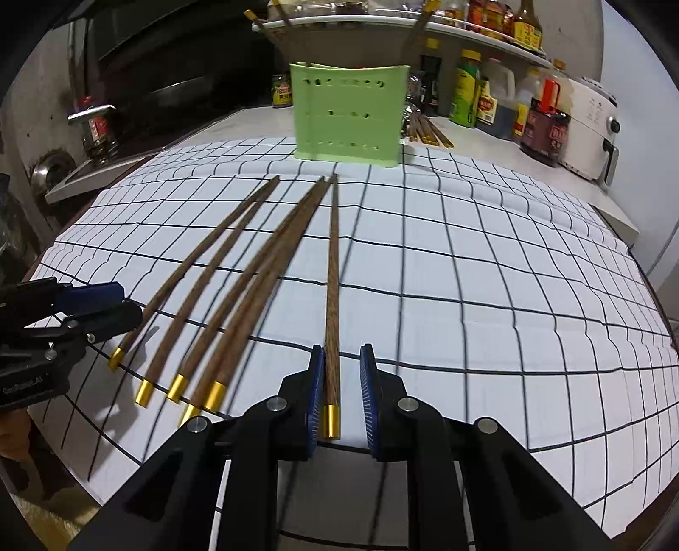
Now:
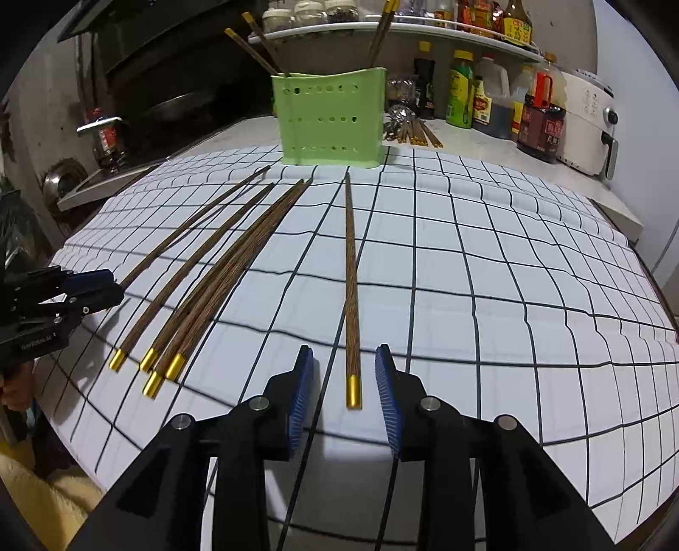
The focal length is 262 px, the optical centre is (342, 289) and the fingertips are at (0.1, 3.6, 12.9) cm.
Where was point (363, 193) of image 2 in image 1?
[391, 195]
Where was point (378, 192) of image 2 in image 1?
[406, 195]
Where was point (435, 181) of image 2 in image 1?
[456, 185]
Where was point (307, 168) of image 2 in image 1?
[327, 164]
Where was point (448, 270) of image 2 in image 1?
[480, 281]
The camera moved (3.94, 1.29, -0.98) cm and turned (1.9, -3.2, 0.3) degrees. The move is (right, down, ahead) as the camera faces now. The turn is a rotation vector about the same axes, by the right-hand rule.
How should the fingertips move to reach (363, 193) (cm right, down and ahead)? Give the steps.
In image 1: (391, 195)
Lens distortion: small
Without the rotation = (391, 195) rotated by (-1.9, 3.2, -0.3) degrees = (405, 203)
Parallax in x = 405 - 363 = 42 px
Pixels from centre = 405 - 342 = 63 px
Depth = (focal length * move right - pixels from centre * move ahead) / parallax = (262 * 3.94 - 63 * (-0.98)) / 42 = (1032.28 - (-61.74)) / 42 = 1094.02 / 42 = 26.0 cm
Right of the camera ≈ 2.2 cm
Down from the camera ≈ -10.1 cm
From the fingertips = (right, down, depth) - fingertips = (2.2, -10.1, 26.0) - (0.1, 3.6, 12.9) = (2.1, -13.7, 13.1) cm
Is that point where the fingertips would close? no
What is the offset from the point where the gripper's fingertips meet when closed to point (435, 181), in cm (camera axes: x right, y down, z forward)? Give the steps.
In image 1: (456, 185)
Lens distortion: too large to triangulate
Depth ≈ 26.2 cm
Right of the camera ≈ 10.3 cm
Down from the camera ≈ -12.1 cm
From the fingertips = (right, down, depth) - fingertips = (10.3, -12.1, 26.2) - (0.1, 3.6, 12.9) = (10.2, -15.7, 13.3) cm
Is that point where the fingertips would close? no
